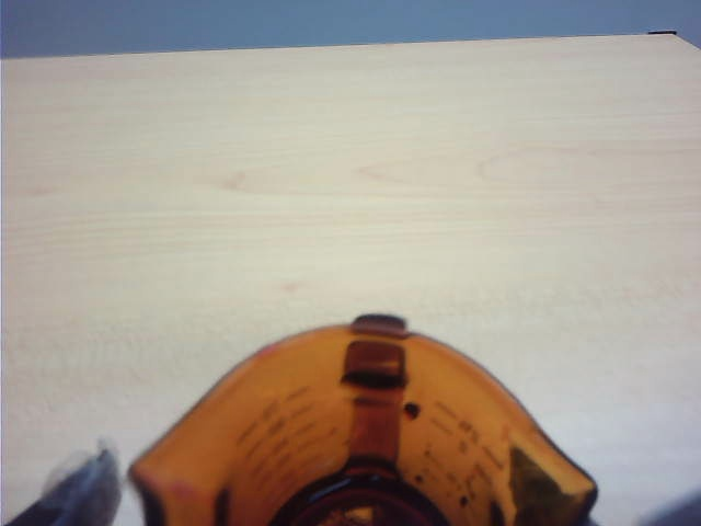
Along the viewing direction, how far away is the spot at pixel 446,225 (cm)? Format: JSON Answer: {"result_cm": 22.2}
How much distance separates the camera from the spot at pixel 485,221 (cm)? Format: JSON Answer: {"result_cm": 22.4}
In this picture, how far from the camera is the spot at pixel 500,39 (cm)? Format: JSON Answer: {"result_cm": 41.1}
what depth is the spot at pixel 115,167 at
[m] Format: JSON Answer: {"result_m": 0.257}
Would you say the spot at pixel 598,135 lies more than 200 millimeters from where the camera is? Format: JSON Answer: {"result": true}
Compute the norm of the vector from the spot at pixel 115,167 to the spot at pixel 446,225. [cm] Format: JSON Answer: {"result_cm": 17.1}
